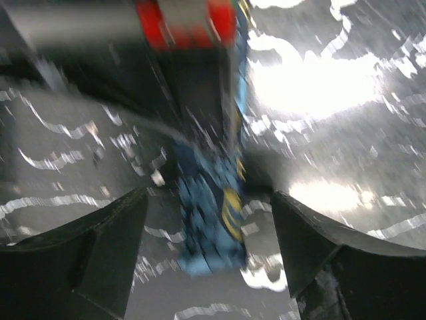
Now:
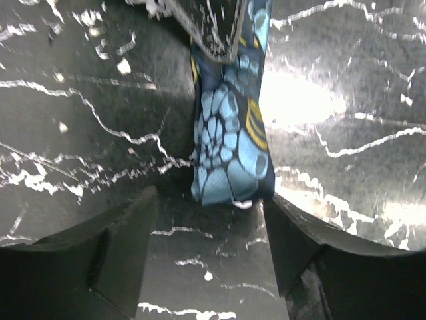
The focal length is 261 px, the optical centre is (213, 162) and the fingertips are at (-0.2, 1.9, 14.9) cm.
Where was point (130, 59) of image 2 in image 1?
[161, 170]
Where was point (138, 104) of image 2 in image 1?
[172, 208]
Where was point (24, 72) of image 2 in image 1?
[78, 189]
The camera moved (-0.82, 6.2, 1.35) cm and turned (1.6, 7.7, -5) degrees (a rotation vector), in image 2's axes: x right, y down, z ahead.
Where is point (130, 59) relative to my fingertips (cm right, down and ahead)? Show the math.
Match in image 1: (161, 170)
Lens distortion: small
Corrected for the turn = (161, 170) rotated by (-1.6, -7.7, 5) degrees = (122, 171)
Parallax in y = 171 - 59 = 112 px
Pixels from centre = 171 - 162 = 9 px
Depth = (focal length · move down - pixels from centre · move ahead) / parallax = (261 · 6.2 - 9 · 1.35) / 112 = (1618.2 - 12.15) / 112 = 1606.05 / 112 = 14.3 cm
Right of the camera = (x - centre x) · depth / focal length = (130 - 213) · 14.3 / 261 = -4.5 cm
Down from the camera = (y - centre y) · depth / focal length = (59 - 162) · 14.3 / 261 = -5.6 cm
Offset = (right, down, depth) - fingertips = (-4.5, -5.6, 14.3) - (-0.2, 1.9, 14.9) = (-4.3, -7.5, -0.6) cm
Would closing now pinch that exact spot? no
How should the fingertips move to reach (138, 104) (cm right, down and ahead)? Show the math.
Match in image 1: (172, 208)
Lens distortion: small
Corrected for the turn = (172, 208) rotated by (-1.6, -7.7, 5) degrees = (130, 212)
Parallax in y = 212 - 104 = 108 px
Pixels from centre = 212 - 162 = 50 px
Depth = (focal length · move down - pixels from centre · move ahead) / parallax = (261 · 6.2 - 50 · 1.35) / 108 = (1618.2 - 67.5) / 108 = 1550.7 / 108 = 14.4 cm
Right of the camera = (x - centre x) · depth / focal length = (138 - 213) · 14.4 / 261 = -4.1 cm
Down from the camera = (y - centre y) · depth / focal length = (104 - 162) · 14.4 / 261 = -3.2 cm
Offset = (right, down, depth) - fingertips = (-4.1, -3.2, 14.4) - (-0.2, 1.9, 14.9) = (-3.9, -5.1, -0.5) cm
Would closing now pinch that exact spot? no
